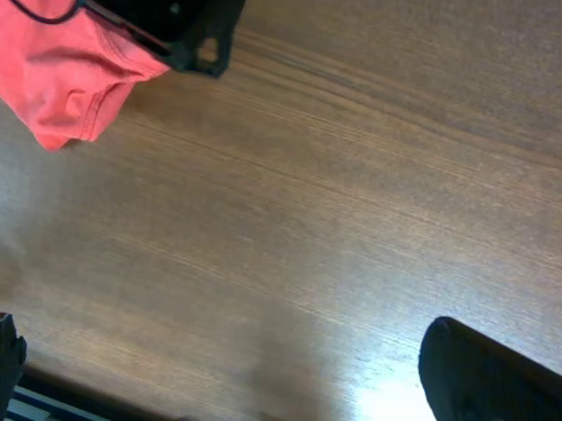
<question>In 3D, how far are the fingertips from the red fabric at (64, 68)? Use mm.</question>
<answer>293 mm</answer>
